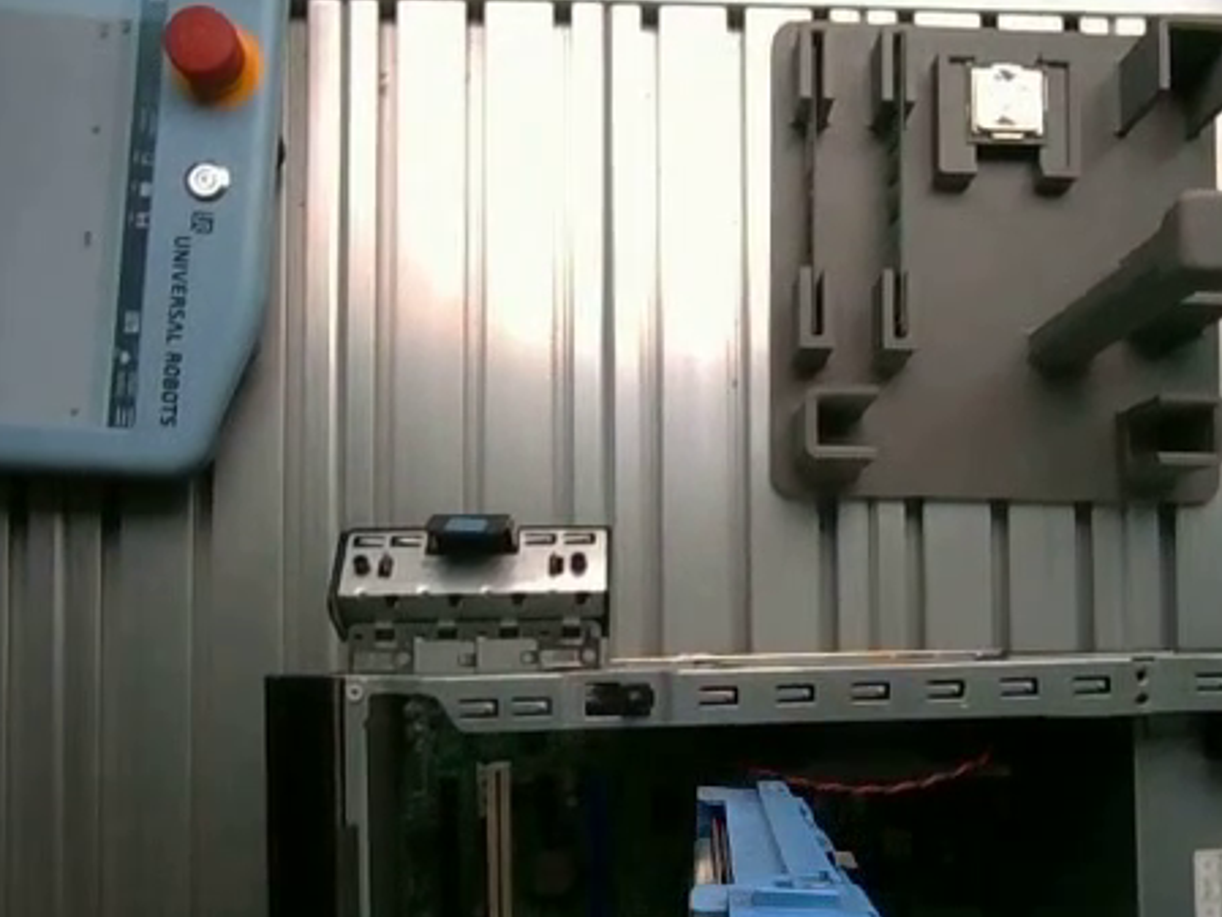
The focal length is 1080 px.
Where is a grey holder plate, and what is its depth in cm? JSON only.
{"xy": [932, 240], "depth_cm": 48.7}
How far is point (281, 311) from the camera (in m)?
0.479
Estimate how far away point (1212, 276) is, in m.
0.358
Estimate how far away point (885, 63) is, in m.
0.476
